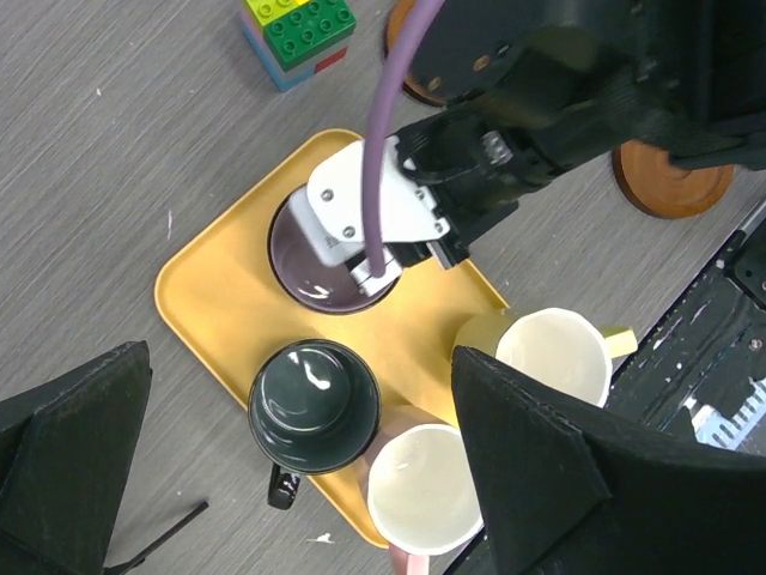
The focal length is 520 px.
Measure how far the multicoloured cube at (298, 30) is from the gripper's fingertips.
31.6 centimeters
After going 7 centimeters forward, am I still short of the dark cup at (312, 404)? (yes/no)
yes
